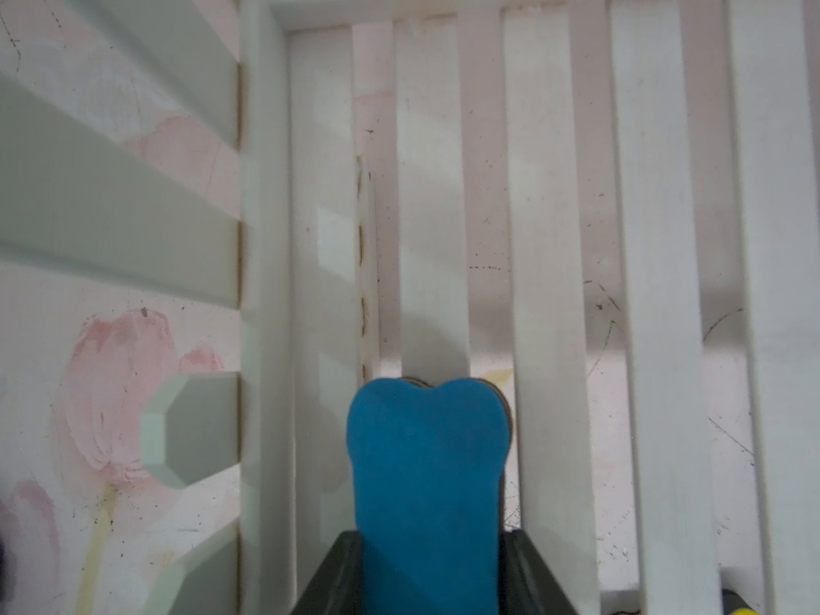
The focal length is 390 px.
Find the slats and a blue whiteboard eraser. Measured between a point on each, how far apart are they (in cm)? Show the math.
Slats: pixel (662, 357), depth ≈ 10.2 cm
Blue whiteboard eraser: pixel (427, 476), depth ≈ 8.7 cm
Offset across the image ≈ 6.7 cm
Depth offset = 10.2 − 8.7 = 1.5 cm
Total distance = √(offset across the image² + depth offset²) = √(6.7² + 1.5²) = 6.9 cm
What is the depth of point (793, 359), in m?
0.099
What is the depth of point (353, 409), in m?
0.092
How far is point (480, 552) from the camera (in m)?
0.084
